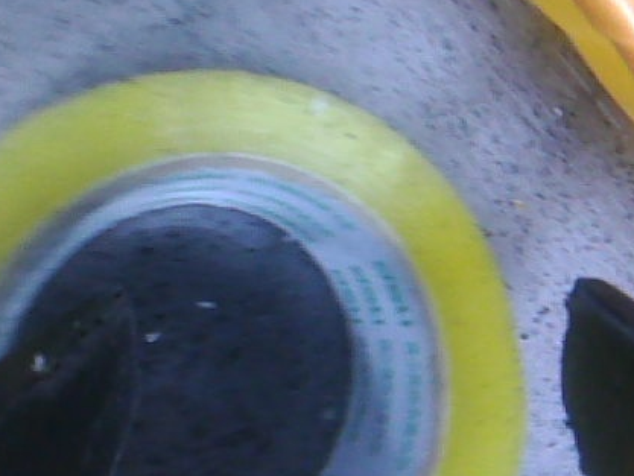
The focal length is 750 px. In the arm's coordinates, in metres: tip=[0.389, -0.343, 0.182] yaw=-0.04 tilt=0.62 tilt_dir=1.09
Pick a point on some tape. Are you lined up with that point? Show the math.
Tape: pixel (420, 473)
Spot straight below the gripper: (265, 349)
Gap right in the picture: about 0.037 m
Gap up in the picture: about -0.028 m
Picture right, in the arm's axes = (cos(yaw), sin(yaw)) = (cos(-0.04), sin(-0.04)) = (0.999, -0.040)
Picture up, in the arm's axes = (-sin(yaw), cos(yaw)) = (0.040, 0.999)
Move = gap right * picture right + gap up * picture up = 0.037 * (0.999, -0.040) + (-0.028) * (0.040, 0.999) = (0.036, -0.029) m
New position = tip + move = (0.389, -0.343) + (0.036, -0.029) = (0.425, -0.372) m
Distance to move = sqrt(0.036^2 + (-0.029)^2) = 0.046 m
Lined up (within 0.02 m)? 0.046 >= 0.02, so no
